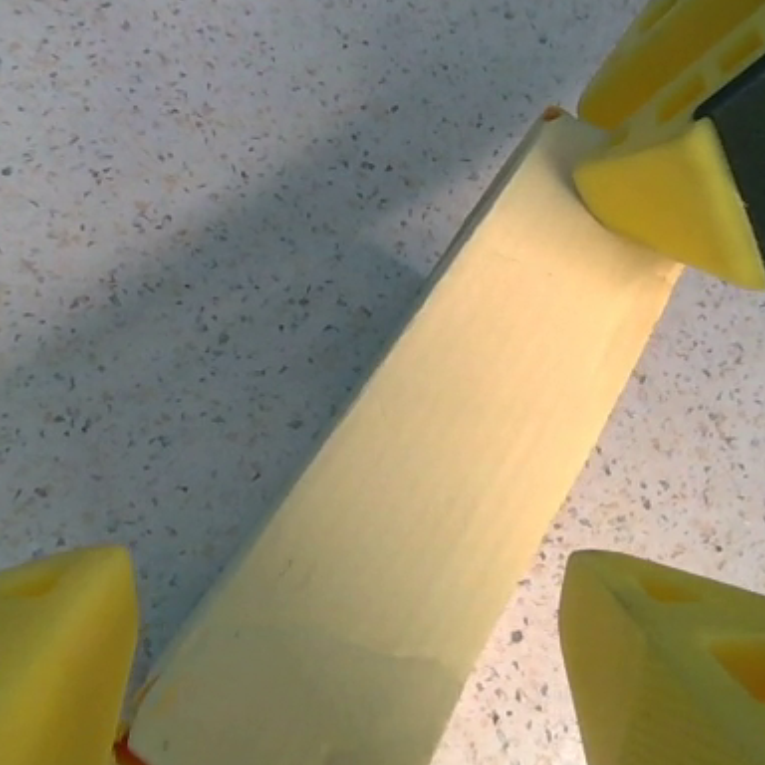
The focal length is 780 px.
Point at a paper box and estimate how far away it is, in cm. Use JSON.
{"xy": [467, 405], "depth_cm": 14.0}
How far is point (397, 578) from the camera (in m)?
0.127
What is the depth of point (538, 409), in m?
0.142
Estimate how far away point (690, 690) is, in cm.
6.0
